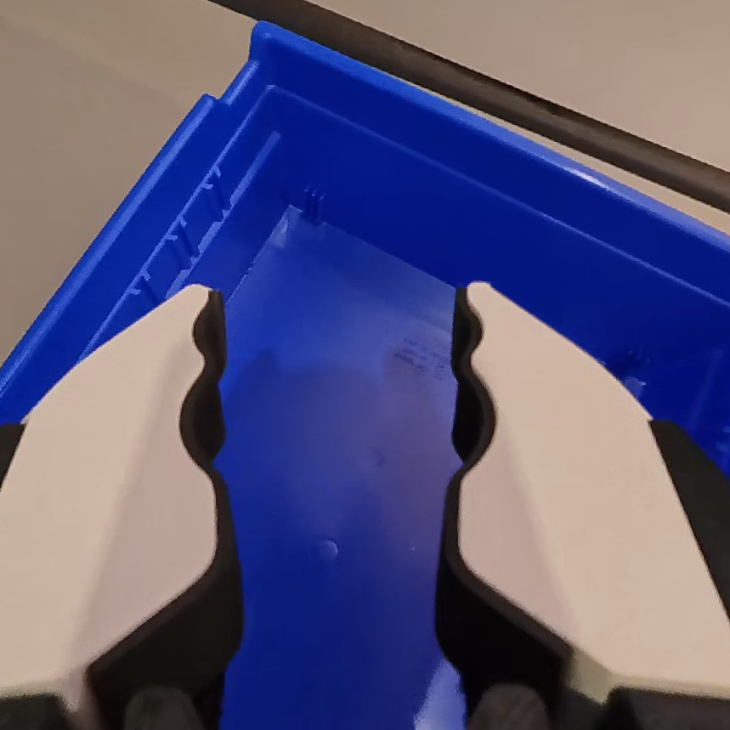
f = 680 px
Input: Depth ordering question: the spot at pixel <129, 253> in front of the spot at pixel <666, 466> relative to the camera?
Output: No.
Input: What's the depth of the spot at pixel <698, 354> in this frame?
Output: 27.1 cm.
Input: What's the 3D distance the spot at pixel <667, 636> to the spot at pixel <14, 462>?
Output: 7.7 cm.
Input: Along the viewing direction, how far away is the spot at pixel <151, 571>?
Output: 7.3 cm.
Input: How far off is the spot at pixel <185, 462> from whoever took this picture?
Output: 8.7 cm.
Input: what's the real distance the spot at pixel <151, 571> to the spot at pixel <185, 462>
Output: 1.6 cm.
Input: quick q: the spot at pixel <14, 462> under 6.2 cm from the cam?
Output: No.
